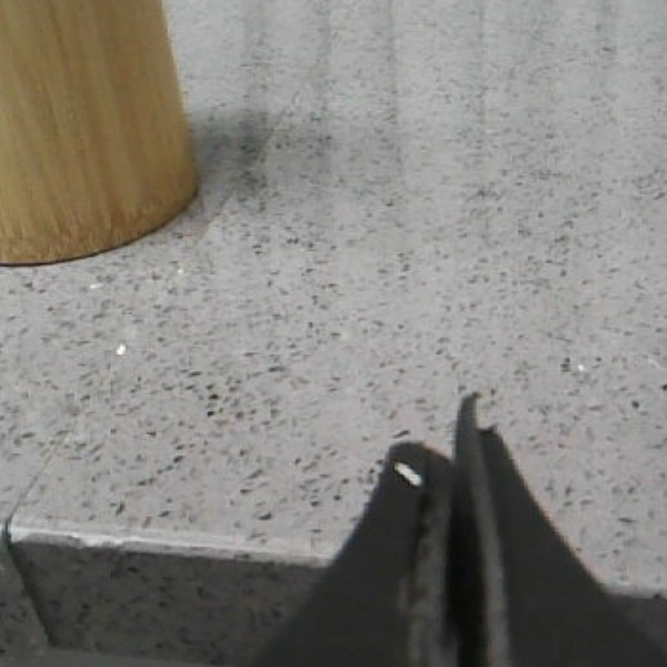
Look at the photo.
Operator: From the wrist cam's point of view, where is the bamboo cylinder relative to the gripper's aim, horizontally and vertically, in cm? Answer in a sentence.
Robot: In its own frame, the gripper should go toward the bamboo cylinder by 10.9cm left and 3.7cm up.
